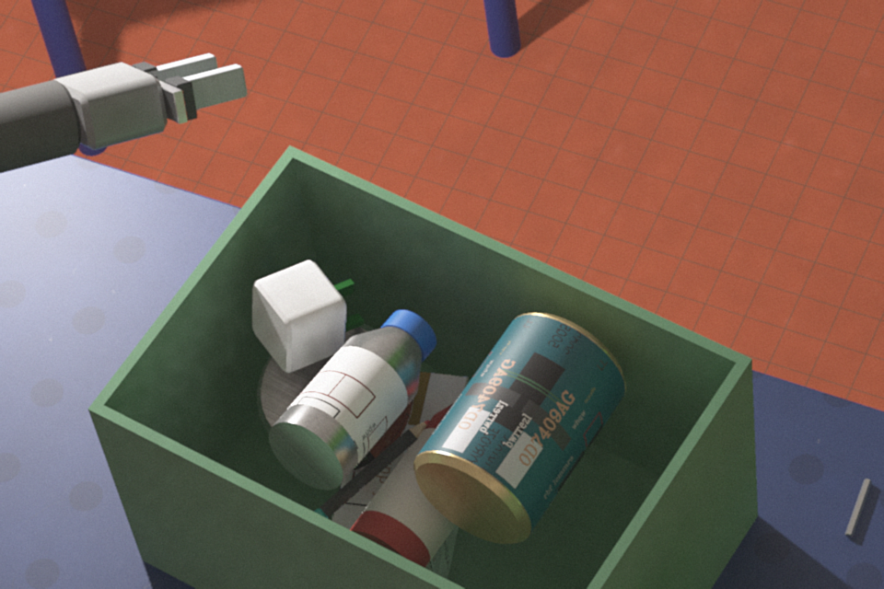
Euclidean the plug located at [301, 316]–point [532, 548] ... 0.21 m
point [496, 575] z-depth ... 1.92 m
the plug located at [301, 316] depth (from camera) ... 1.84 m
Euclidean distance the bottle located at [353, 401] to the can located at [519, 428] ... 0.09 m
